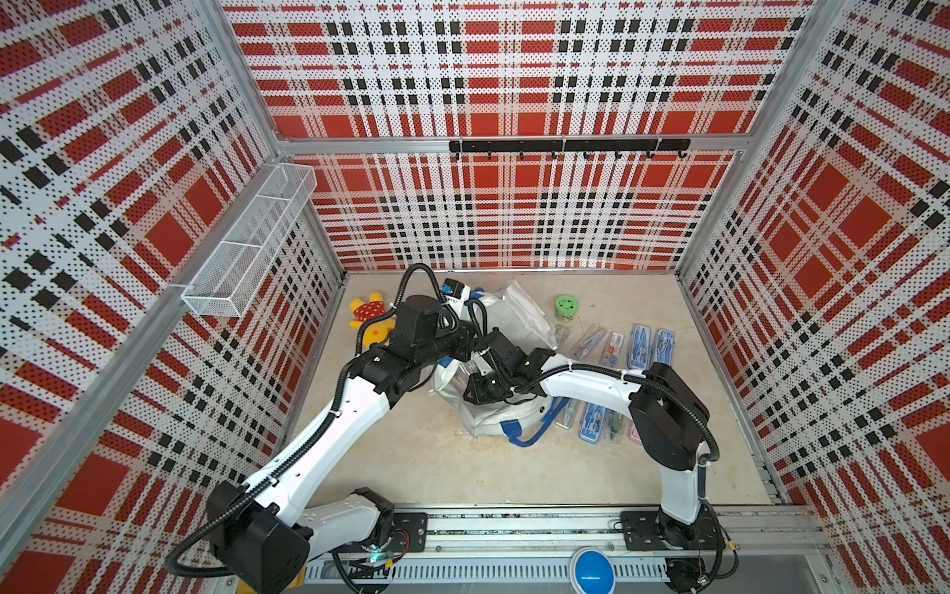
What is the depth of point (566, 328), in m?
1.078
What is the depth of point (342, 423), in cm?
46.6
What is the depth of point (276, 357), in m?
0.930
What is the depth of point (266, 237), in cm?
72.8
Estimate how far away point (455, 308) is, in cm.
66.5
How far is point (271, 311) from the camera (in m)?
0.913
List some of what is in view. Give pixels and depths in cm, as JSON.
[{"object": "green lidded small jar", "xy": [566, 305], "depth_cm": 108.3}, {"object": "white wire mesh basket", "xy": [225, 284], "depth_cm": 69.5}]
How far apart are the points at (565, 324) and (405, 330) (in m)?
0.640
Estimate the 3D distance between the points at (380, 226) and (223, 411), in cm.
64.1
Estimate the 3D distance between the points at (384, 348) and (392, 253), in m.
0.719
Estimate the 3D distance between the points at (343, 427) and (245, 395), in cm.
51.3
